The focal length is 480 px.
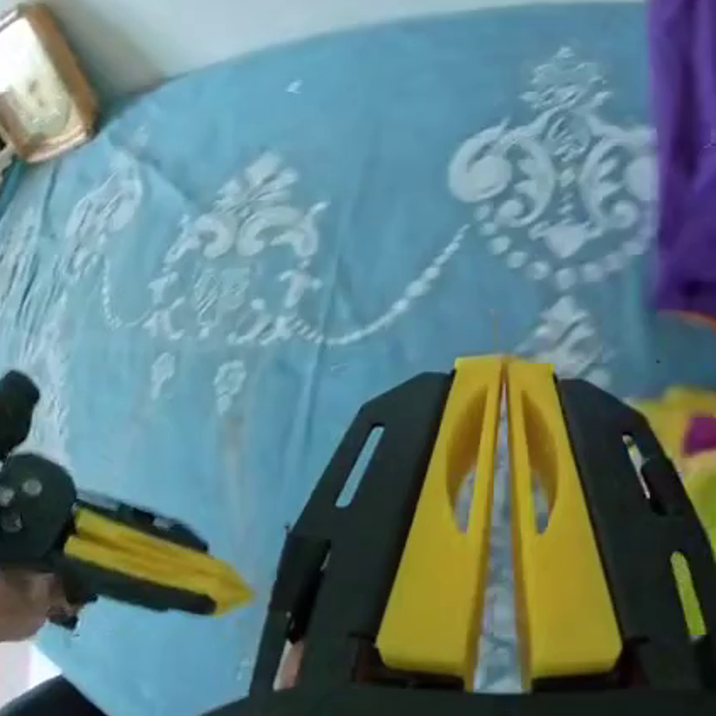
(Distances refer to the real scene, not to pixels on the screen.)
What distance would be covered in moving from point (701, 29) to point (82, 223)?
1.026 m

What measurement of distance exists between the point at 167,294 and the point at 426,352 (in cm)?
39.7

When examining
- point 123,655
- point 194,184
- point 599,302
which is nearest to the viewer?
point 599,302

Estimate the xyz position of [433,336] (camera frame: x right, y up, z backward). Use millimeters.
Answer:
(68, 20, -431)

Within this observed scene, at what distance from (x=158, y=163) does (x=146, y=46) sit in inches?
13.83

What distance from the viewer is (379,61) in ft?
2.106

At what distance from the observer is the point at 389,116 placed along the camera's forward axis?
1.908ft

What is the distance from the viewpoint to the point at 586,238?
400 mm

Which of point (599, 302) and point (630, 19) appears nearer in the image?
point (599, 302)

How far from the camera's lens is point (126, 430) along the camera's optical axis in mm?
581

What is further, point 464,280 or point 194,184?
point 194,184

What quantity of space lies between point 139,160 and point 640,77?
33.31 inches

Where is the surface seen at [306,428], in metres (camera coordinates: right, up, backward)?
(-0.051, -0.066, -0.458)

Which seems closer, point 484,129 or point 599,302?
point 599,302

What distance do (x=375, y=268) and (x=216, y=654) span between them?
41.5 centimetres

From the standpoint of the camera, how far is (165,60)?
91.7cm

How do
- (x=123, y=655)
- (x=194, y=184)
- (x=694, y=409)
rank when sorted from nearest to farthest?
(x=694, y=409) → (x=123, y=655) → (x=194, y=184)

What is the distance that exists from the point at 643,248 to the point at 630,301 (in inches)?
2.31

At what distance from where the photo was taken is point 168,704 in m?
0.416

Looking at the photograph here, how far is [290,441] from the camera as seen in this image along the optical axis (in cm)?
46.1

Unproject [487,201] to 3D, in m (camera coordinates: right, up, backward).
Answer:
(0.128, 0.164, -0.465)

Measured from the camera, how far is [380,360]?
17.64 inches

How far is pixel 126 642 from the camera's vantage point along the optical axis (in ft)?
1.532
